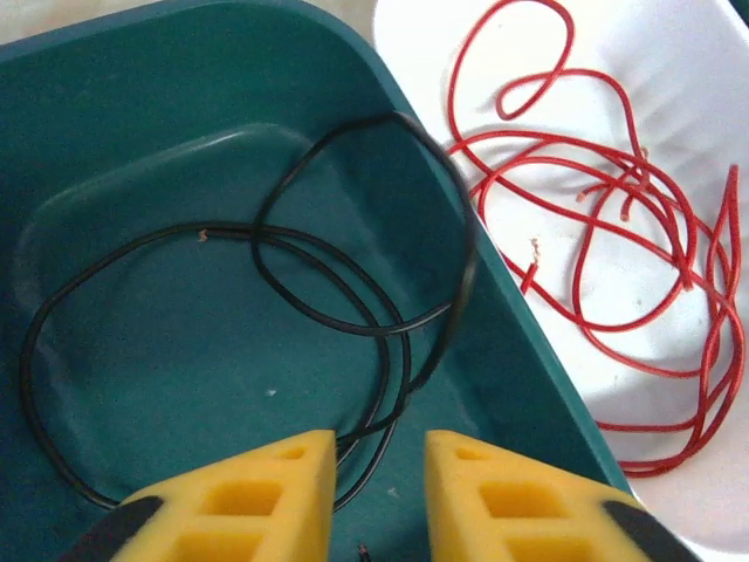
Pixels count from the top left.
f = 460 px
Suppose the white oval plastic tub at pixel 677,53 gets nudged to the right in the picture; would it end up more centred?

No

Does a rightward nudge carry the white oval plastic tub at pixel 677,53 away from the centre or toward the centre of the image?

Away from the centre

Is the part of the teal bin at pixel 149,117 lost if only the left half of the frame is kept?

No

